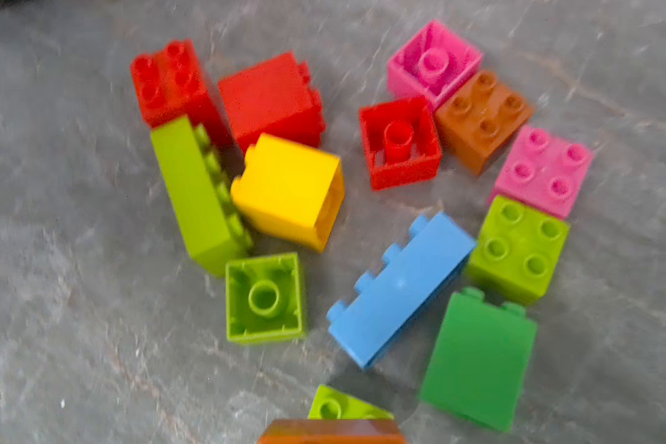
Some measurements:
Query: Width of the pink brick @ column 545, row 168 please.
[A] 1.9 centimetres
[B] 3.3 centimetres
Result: [B]
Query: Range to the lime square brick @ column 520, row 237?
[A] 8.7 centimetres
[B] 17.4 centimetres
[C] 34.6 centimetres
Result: [B]
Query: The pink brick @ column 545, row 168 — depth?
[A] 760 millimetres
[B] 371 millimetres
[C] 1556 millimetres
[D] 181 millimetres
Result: [D]
